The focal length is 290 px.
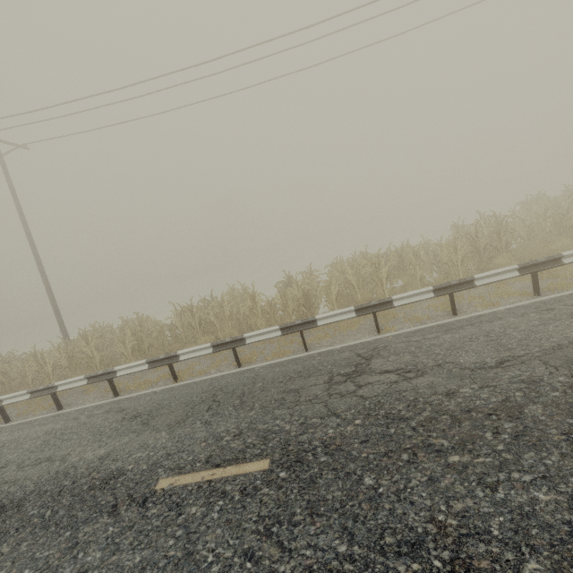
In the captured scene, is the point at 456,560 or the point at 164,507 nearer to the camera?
the point at 456,560

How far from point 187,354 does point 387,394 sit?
5.57m

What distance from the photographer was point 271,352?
8.30 meters

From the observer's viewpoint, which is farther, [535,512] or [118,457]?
[118,457]

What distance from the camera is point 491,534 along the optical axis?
2545 millimetres

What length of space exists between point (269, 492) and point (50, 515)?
3.53 meters

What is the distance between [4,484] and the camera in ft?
17.9

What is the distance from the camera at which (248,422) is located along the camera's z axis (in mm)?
5184

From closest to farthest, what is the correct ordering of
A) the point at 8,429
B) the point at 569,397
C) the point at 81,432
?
the point at 569,397 → the point at 81,432 → the point at 8,429

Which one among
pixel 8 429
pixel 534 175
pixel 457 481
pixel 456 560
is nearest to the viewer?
pixel 456 560

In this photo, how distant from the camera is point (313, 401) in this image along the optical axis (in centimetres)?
523

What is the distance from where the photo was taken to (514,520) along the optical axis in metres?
2.60

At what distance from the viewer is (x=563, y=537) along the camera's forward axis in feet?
7.83

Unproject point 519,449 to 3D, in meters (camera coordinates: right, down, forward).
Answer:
(2.62, 1.83, 3.21)

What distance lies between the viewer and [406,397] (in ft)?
15.1

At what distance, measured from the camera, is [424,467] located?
10.9ft

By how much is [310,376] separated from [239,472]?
2544 millimetres

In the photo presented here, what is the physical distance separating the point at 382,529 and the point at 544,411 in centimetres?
256

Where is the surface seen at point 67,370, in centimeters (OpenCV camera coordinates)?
(-873, 334, 1143)

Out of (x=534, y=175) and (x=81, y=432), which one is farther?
(x=534, y=175)
